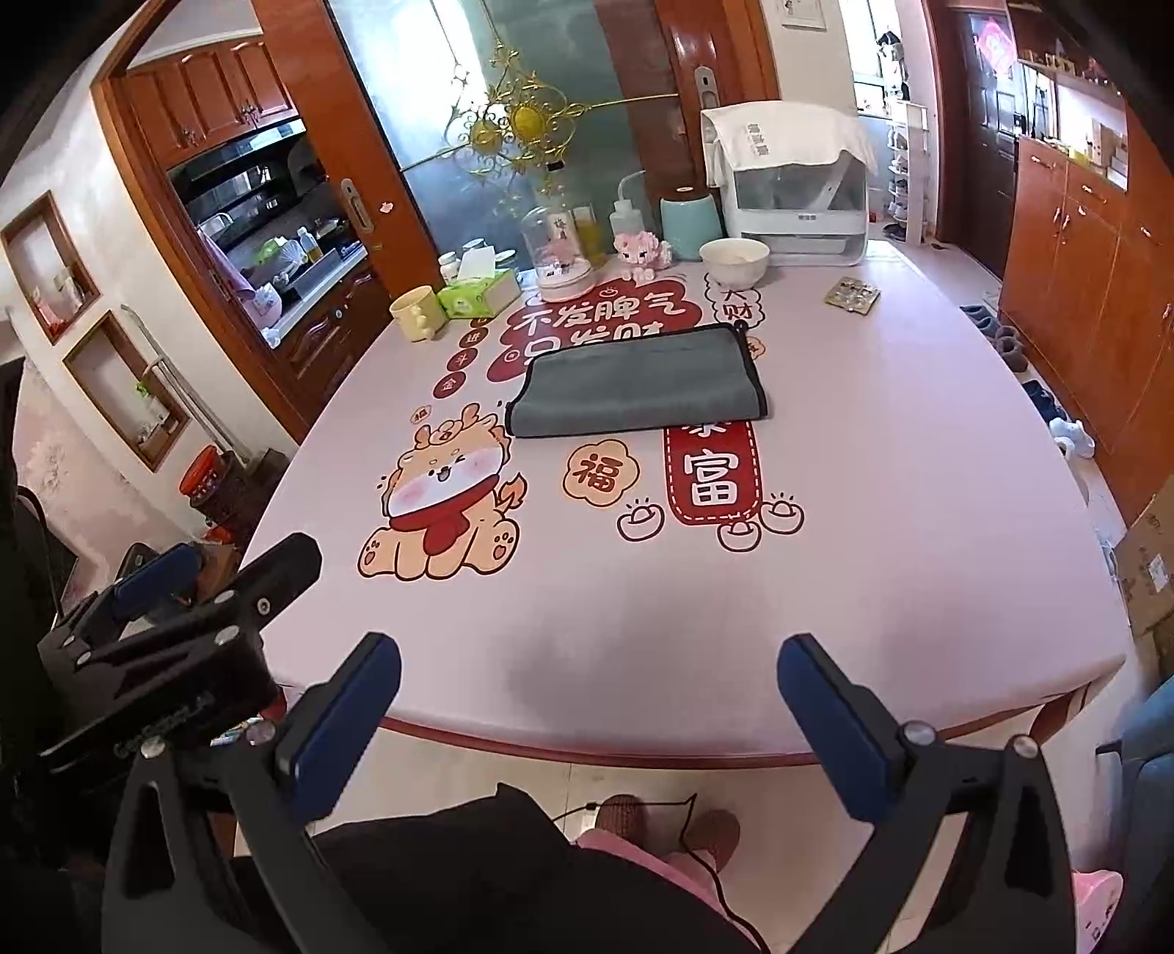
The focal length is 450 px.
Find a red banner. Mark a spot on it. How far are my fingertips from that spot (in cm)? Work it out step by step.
Where the fingertips would meet: pixel (592, 628), depth ≈ 12.9 cm
Red banner: pixel (711, 461), depth ≈ 44.4 cm
Forward = object depth − fingertip depth = 44.4 − 12.9 = 31.5 cm
Right of the fingertips ≈ 12.4 cm
Down from the fingertips ≈ -8.0 cm
Total distance = √(forward² + right² + down²) = √(31.5² + 12.4² + (-8.0)²) = 34.8 cm
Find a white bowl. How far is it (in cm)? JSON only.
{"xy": [735, 263], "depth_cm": 58.4}
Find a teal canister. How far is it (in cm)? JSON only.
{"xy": [690, 220], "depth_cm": 67.0}
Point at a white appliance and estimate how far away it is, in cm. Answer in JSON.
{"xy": [789, 166], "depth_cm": 51.2}
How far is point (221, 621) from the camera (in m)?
0.092
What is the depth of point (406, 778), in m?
1.010
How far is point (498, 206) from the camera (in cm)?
81.5
